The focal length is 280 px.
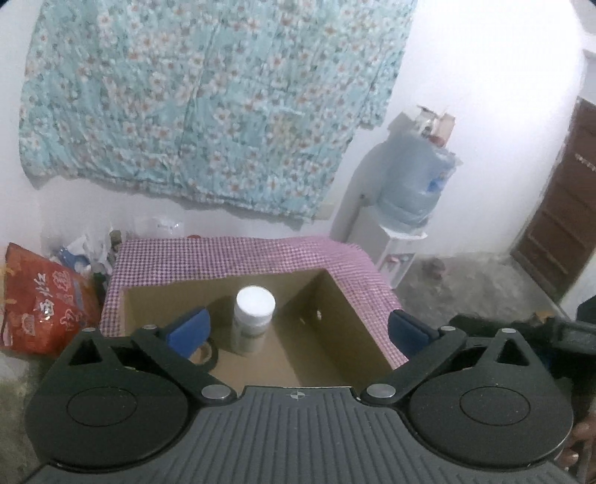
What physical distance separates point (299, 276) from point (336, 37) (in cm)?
79.5

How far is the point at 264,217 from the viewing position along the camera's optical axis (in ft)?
3.573

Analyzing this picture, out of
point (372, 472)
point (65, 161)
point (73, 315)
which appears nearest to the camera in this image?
point (372, 472)

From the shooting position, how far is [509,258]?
6.958ft

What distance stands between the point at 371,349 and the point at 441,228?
1.432 metres

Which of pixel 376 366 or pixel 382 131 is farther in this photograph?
pixel 382 131

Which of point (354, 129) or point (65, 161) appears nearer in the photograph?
point (65, 161)

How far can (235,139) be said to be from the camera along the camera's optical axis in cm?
84.4

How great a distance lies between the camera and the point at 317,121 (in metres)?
0.898

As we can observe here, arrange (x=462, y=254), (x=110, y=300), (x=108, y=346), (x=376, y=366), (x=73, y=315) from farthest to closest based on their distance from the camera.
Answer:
(x=462, y=254), (x=73, y=315), (x=110, y=300), (x=376, y=366), (x=108, y=346)

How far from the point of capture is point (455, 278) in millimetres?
1567

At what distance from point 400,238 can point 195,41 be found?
3.320 feet

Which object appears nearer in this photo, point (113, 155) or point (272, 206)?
point (113, 155)

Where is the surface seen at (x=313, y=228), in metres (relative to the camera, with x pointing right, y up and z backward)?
(0.060, 0.070, -1.207)

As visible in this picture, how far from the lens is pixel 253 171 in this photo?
0.936m

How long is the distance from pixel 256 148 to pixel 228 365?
728 millimetres

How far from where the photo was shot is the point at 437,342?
0.083 metres

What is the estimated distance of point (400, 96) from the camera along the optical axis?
3.047 feet

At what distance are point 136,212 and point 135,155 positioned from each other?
0.745ft

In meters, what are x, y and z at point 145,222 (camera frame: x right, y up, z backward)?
(-0.570, 0.085, -0.922)

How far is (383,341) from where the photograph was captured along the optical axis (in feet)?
1.520

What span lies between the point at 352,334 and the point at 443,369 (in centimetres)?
30.3

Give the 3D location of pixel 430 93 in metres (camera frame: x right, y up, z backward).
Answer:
(0.549, 0.632, -0.950)
